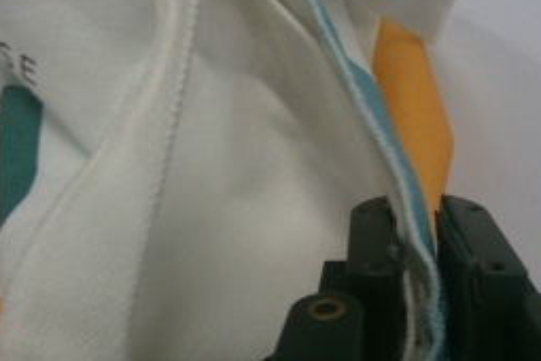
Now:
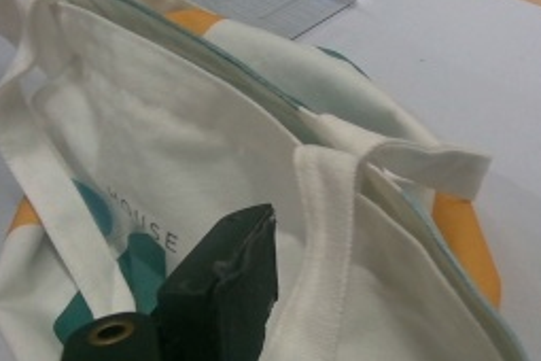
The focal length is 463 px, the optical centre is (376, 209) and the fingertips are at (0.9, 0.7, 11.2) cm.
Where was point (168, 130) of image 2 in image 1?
out of view
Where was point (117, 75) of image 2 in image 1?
out of view
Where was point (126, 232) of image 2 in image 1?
[0, 81]
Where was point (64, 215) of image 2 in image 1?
out of view
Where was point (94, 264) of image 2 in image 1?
out of view
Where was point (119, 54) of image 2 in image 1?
out of view
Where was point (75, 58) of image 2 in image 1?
out of view
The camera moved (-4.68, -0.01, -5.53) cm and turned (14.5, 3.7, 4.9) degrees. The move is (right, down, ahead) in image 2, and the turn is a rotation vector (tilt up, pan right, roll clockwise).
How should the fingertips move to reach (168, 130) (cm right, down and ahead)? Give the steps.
Match in image 1: out of view, so can't triangulate
Estimated depth ≈ 19.7 cm
Right of the camera = (x - centre x) × depth / focal length = (168 - 376) × 19.7 / 463 = -8.9 cm
Down from the camera = (y - centre y) × depth / focal length = (130 - 209) × 19.7 / 463 = -3.4 cm
From the fingertips = (right, down, depth) - fingertips = (-8.9, -3.4, 19.7) - (0.9, 0.7, 11.2) = (-9.8, -4.1, 8.5) cm
Would closing now pinch that exact spot? no
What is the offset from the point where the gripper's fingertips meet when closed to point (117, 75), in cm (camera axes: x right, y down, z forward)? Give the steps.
Match in image 1: out of view, so can't triangulate
Estimated depth ≈ 20.3 cm
Right of the camera = (x - centre x) × depth / focal length = (117 - 376) × 20.3 / 463 = -11.4 cm
Down from the camera = (y - centre y) × depth / focal length = (75 - 209) × 20.3 / 463 = -5.9 cm
From the fingertips = (right, down, depth) - fingertips = (-11.4, -5.9, 20.3) - (0.9, 0.7, 11.2) = (-12.3, -6.6, 9.1) cm
Would closing now pinch that exact spot? no
